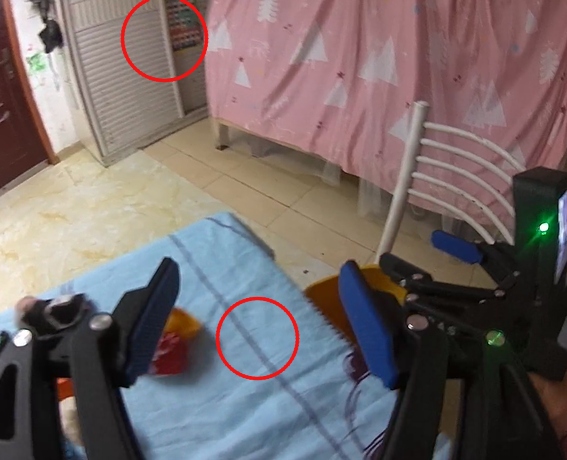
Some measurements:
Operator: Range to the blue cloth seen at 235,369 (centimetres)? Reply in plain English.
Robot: The z-distance from the camera to the blue cloth seen at 235,369 is 24.3 centimetres.
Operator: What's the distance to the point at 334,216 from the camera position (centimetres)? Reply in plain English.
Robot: From the viewpoint of this photo, the point at 334,216 is 147.9 centimetres away.
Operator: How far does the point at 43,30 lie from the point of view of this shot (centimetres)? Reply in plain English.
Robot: The camera sees the point at 43,30 at a depth of 99.4 centimetres.
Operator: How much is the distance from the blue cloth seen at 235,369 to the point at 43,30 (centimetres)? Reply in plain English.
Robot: A straight line from the blue cloth seen at 235,369 to the point at 43,30 would be 207.6 centimetres long.
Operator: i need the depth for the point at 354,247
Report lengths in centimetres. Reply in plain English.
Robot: The distance between the camera and the point at 354,247 comes out to 134.0 centimetres.
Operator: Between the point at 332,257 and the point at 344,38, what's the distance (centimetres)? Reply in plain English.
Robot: The distance of the point at 332,257 from the point at 344,38 is about 99.5 centimetres.
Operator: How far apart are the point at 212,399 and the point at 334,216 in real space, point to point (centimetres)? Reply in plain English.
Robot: The real-world distance between the point at 212,399 and the point at 334,216 is approximately 131.5 centimetres.
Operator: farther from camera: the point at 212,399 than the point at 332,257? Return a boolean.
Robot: False
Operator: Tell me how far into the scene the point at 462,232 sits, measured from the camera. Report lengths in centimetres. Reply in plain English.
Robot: The point at 462,232 has a depth from the camera of 120.0 centimetres.
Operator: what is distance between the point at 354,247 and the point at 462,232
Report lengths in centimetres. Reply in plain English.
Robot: The estimated distance from the point at 462,232 to the point at 354,247 is 53.7 centimetres.
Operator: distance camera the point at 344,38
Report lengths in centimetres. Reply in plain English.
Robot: In camera coordinates, the point at 344,38 has a depth of 107.6 centimetres.
